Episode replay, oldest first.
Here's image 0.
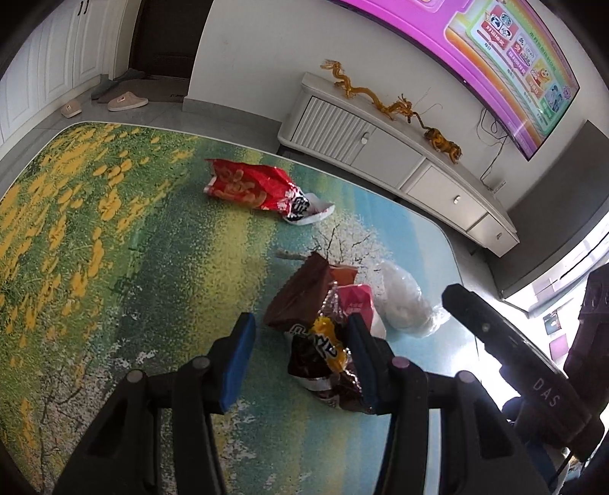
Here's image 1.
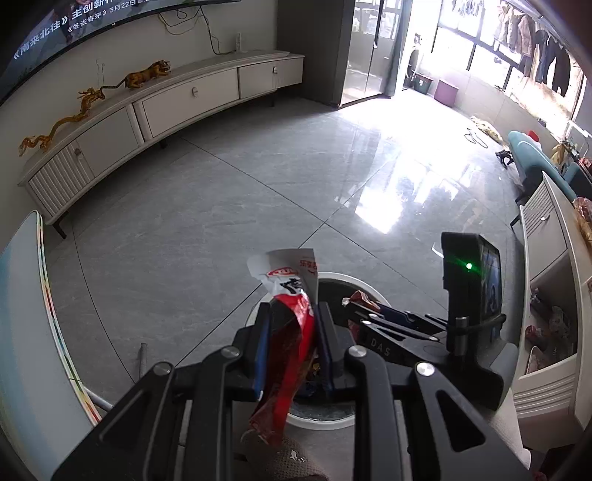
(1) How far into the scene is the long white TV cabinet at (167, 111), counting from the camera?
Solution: Roughly 824mm
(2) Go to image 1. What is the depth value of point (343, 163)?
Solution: Roughly 995mm
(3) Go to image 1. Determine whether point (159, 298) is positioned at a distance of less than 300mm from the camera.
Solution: Nope
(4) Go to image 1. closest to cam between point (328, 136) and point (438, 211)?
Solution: Point (438, 211)
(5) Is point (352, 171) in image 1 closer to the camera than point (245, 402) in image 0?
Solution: Nope
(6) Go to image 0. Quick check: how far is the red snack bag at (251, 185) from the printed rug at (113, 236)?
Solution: Roughly 112mm
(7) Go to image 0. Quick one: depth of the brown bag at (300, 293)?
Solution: Roughly 120mm
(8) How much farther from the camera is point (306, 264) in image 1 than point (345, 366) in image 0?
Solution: 29mm
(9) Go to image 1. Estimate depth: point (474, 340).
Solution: Roughly 93mm
